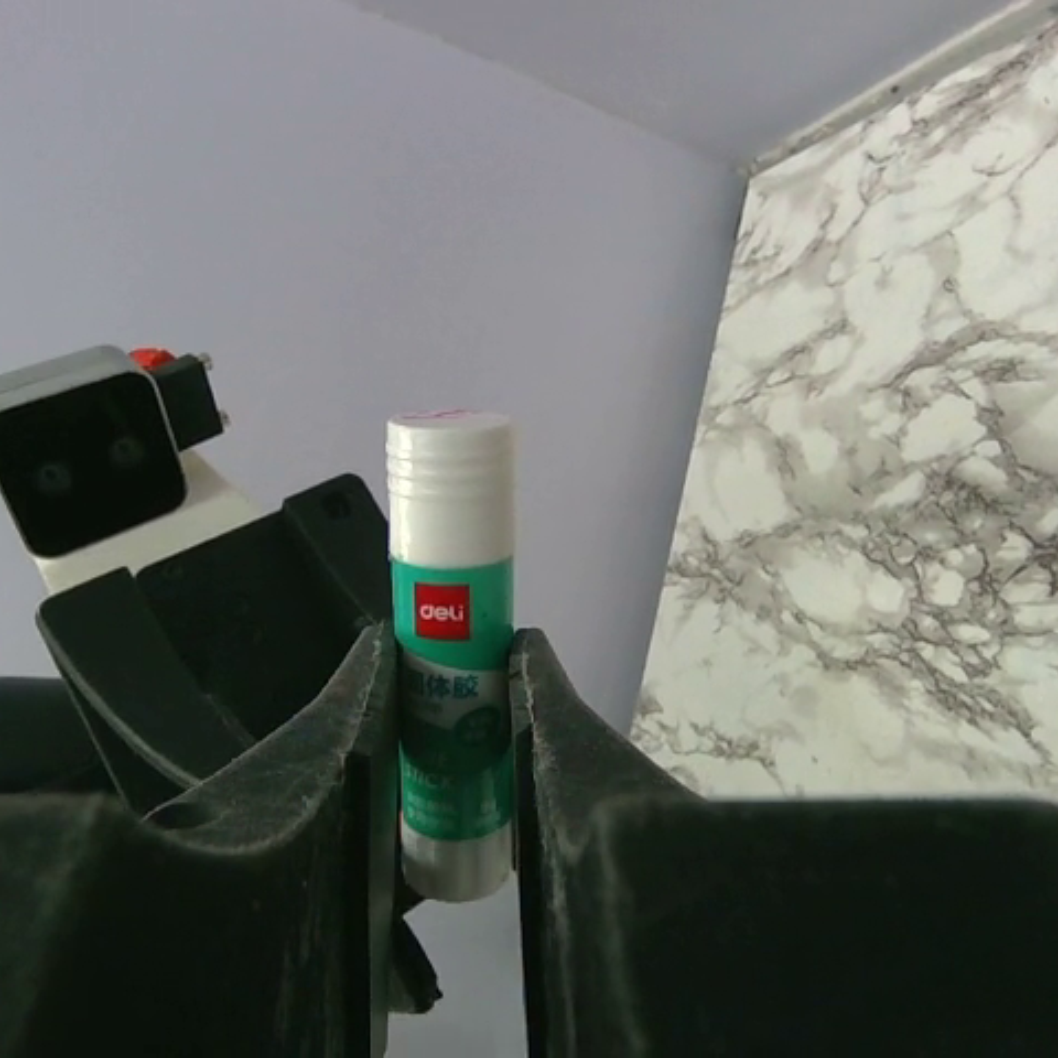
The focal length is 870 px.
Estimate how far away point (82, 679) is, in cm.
17.8
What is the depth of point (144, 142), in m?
0.646
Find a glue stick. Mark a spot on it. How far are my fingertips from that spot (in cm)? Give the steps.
Where the fingertips would meet: at (468, 649), depth ~ 14.9 cm
Glue stick: at (448, 457), depth ~ 12.5 cm
Ahead = object depth - fingertip depth = 12.5 - 14.9 = -2.4 cm
Right of the fingertips ~ -0.2 cm
Down from the fingertips ~ -3.1 cm
Total distance = sqrt(ahead**2 + right**2 + down**2) = sqrt((-2.4)**2 + (-0.2)**2 + (-3.1)**2) = 3.9 cm
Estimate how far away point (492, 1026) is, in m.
0.788
